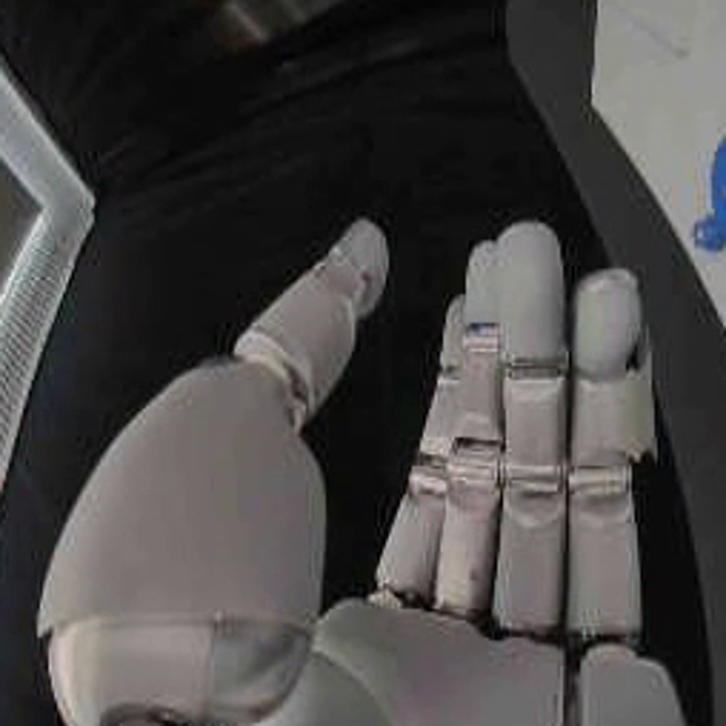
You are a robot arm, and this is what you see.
Camera-to-spot at (170, 155) range (metres)? 1.39 m
Now determine: the spot at (630, 138) or the spot at (110, 247), which is farther from the camera? the spot at (110, 247)
How far into the scene is the spot at (27, 387), counting from the camera (metres)? 1.16 m
From the camera, how far is the spot at (112, 141) (metres)? 1.45 m
In this image, is the spot at (70, 178) over 3.3 m away from the camera? nope
How far away does the spot at (658, 72) sit from the point where this was shot (metres)? 0.22 m
